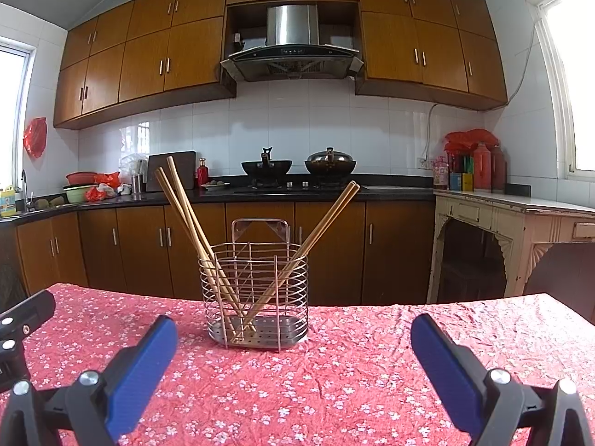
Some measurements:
Now determine: the chopstick at (353, 188) or the red flowered cloth, which is farther from the camera? Return JSON.
Answer: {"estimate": "chopstick"}
What is the true length of the pot at (330, 165), not its size in pixels (centimeters)? Round it. Return JSON.
Answer: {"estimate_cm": 27}
